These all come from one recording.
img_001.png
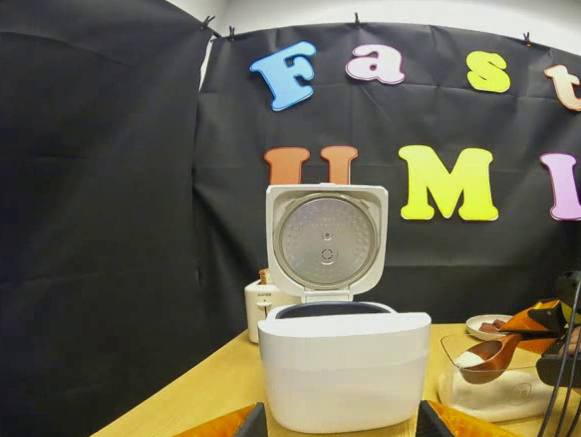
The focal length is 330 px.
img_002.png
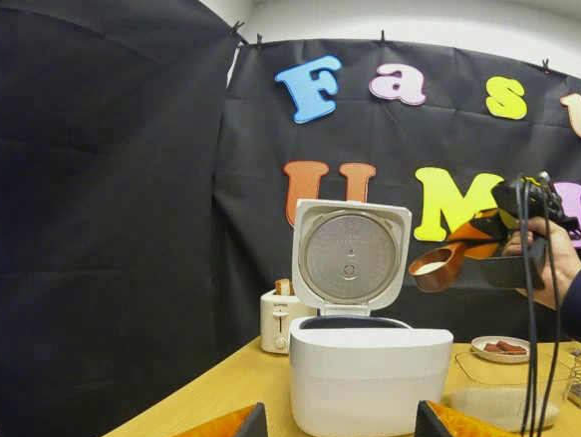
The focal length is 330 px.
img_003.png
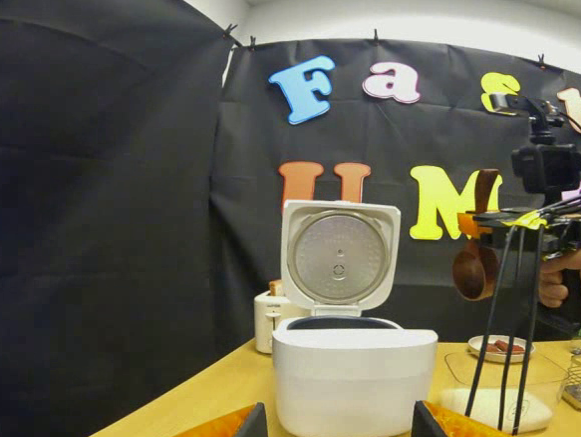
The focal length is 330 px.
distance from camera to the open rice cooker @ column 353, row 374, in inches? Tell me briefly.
I'd estimate 13.1 in.

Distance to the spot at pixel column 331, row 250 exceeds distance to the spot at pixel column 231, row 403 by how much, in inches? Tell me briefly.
Around 6.4 in, I think.

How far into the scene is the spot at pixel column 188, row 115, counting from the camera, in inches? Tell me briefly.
I'd estimate 41.0 in.

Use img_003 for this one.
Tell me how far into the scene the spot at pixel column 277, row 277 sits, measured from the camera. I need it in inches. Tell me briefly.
40.5 in.

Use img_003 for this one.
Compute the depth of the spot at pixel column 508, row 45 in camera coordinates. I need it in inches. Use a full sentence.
The spot at pixel column 508, row 45 sits about 38.2 in away.

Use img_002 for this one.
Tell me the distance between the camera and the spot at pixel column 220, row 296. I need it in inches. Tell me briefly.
Its depth is about 41.8 in.

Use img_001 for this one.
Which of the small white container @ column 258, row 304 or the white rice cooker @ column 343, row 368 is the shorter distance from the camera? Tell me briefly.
Closer: the white rice cooker

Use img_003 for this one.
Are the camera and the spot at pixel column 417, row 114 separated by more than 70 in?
No.

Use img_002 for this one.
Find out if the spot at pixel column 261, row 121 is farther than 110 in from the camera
No.

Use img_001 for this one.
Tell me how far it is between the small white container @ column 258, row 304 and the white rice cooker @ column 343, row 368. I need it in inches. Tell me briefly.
Looks like 16.6 in.

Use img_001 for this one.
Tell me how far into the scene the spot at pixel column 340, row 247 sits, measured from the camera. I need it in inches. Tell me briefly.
Maybe 23.5 in.

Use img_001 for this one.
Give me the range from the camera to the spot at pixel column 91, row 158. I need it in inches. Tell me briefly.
Roughly 30.4 in.

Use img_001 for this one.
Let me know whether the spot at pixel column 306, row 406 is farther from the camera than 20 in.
No.

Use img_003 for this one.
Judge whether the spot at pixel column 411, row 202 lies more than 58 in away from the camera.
No.

